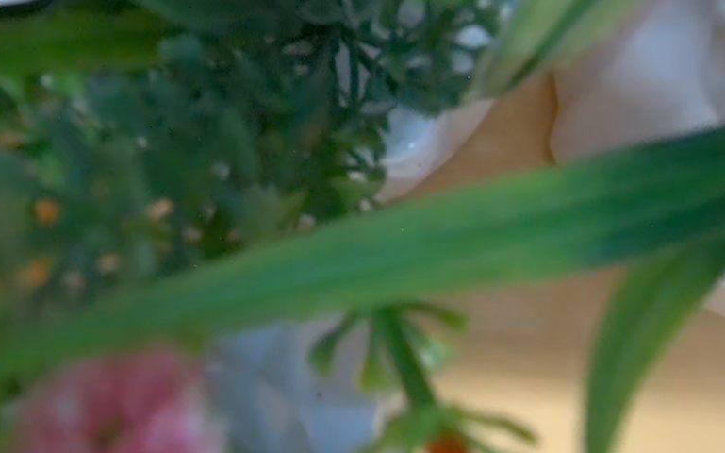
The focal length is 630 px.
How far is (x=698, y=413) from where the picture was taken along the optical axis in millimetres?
163

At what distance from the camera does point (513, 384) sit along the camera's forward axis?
16.7 cm

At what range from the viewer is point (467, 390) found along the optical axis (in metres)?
0.17

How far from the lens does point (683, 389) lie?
0.16 metres
